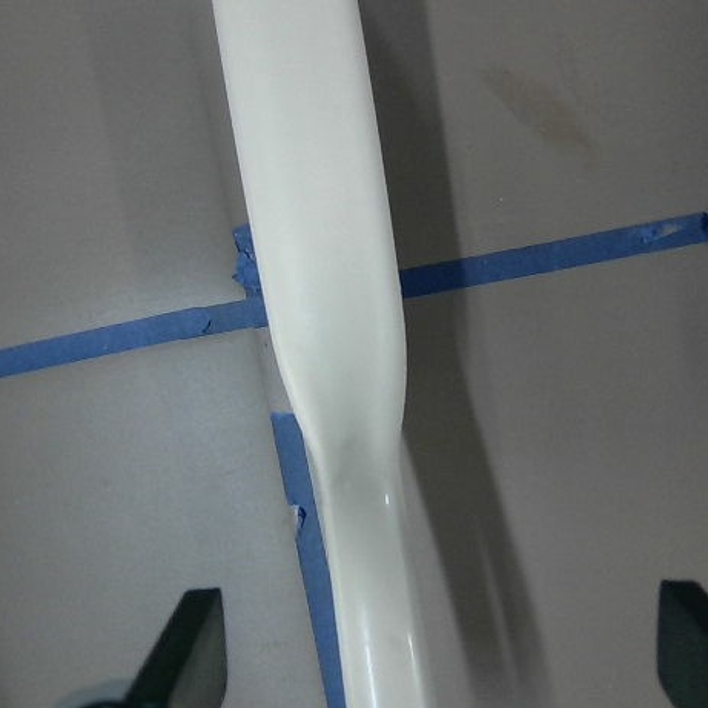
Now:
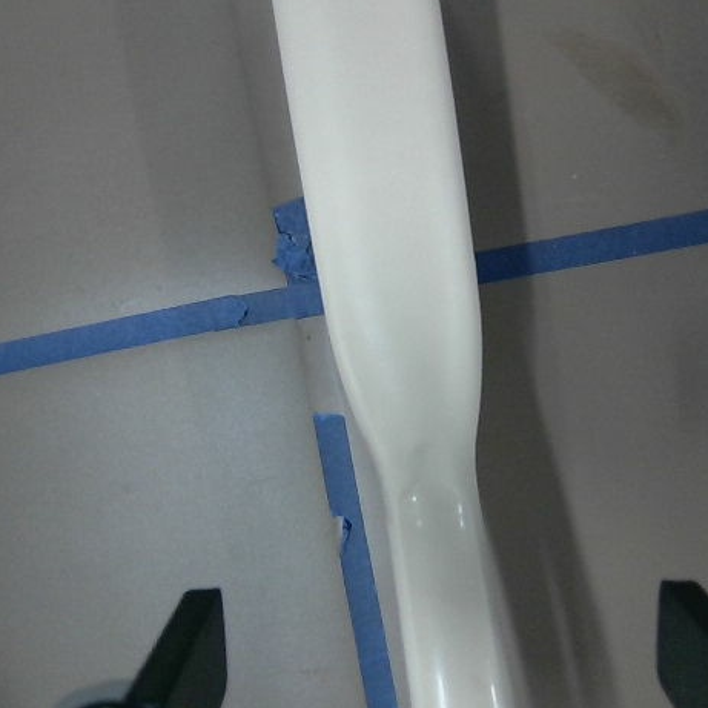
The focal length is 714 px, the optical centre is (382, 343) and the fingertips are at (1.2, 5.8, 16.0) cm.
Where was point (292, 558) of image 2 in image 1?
[253, 542]
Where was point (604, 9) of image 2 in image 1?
[527, 50]
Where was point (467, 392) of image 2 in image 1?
[392, 393]
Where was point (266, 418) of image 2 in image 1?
[228, 417]
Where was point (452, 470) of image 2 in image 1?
[378, 461]
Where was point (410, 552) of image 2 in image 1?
[341, 534]
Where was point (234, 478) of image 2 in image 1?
[200, 471]
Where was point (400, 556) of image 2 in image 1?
[332, 539]
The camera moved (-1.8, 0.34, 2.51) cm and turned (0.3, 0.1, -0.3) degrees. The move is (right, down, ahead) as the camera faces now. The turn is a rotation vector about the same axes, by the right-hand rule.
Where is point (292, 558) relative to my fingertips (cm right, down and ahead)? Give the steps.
Match in image 1: (253, 542)
Lens distortion: small
Corrected for the turn = (253, 542) rotated by (-0.3, -0.1, 0.3) degrees = (250, 545)
Disparity in x = 250 - 292 = -42 px
Pixels from centre = 250 - 382 = -132 px
Depth = (focal length * move right - pixels from centre * move ahead) / disparity = (714 * (-1.8) - (-132) * 2.51) / (-42) = (-1285.2 - (-331.32)) / (-42) = -953.88 / (-42) = 22.7 cm
Right of the camera = (x - centre x) * depth / focal length = (292 - 382) * 22.7 / 714 = -2.9 cm
Down from the camera = (y - centre y) * depth / focal length = (558 - 343) * 22.7 / 714 = 6.8 cm
Offset = (right, down, depth) - fingertips = (-2.9, 6.8, 22.7) - (1.2, 5.8, 16.0) = (-4.1, 1.0, 6.7) cm
Would closing now pinch that exact spot? no
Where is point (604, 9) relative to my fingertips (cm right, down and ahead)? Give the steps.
Match in image 1: (527, 50)
Lens distortion: small
Corrected for the turn = (527, 50) rotated by (-0.3, -0.1, 0.3) degrees = (527, 55)
Disparity in x = 527 - 604 = -77 px
Pixels from centre = 527 - 382 = 145 px
Depth = (focal length * move right - pixels from centre * move ahead) / disparity = (714 * (-1.8) - 145 * 2.51) / (-77) = (-1285.2 - 363.95) / (-77) = -1649.15 / (-77) = 21.4 cm
Right of the camera = (x - centre x) * depth / focal length = (604 - 382) * 21.4 / 714 = 6.7 cm
Down from the camera = (y - centre y) * depth / focal length = (9 - 343) * 21.4 / 714 = -10.0 cm
Offset = (right, down, depth) - fingertips = (6.7, -10.0, 21.4) - (1.2, 5.8, 16.0) = (5.5, -15.8, 5.4) cm
Would closing now pinch that exact spot? no
